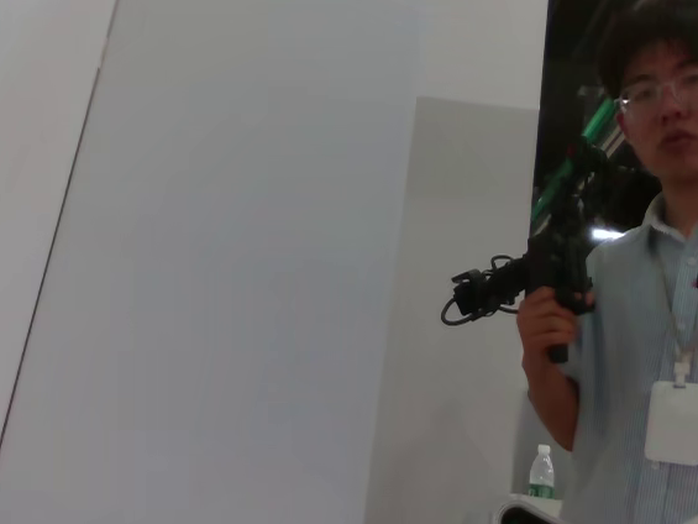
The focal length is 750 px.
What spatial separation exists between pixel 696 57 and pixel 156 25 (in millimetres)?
641

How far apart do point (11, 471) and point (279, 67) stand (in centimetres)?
51.4

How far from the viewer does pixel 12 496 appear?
0.753 m

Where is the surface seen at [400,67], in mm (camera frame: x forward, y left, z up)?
(883, -61, 228)

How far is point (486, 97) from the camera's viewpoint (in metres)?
1.784

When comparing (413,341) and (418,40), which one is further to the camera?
(413,341)

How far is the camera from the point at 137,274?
801 mm

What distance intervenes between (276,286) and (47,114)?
286mm

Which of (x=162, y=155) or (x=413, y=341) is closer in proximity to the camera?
(x=162, y=155)

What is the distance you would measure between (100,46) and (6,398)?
1.240 ft

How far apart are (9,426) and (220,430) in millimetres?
210

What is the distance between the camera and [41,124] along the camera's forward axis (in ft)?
2.363

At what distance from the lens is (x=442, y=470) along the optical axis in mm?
1623

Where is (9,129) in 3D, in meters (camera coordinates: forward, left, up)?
(0.672, 0.302, 0.119)

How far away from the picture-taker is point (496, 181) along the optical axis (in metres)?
1.749

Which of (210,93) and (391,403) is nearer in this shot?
(210,93)

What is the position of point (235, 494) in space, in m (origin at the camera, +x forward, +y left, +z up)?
(0.778, 0.117, -0.240)

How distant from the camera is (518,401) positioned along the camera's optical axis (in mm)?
1674

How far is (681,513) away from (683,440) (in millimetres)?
83

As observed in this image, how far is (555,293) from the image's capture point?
0.957 m

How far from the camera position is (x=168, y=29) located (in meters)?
0.846
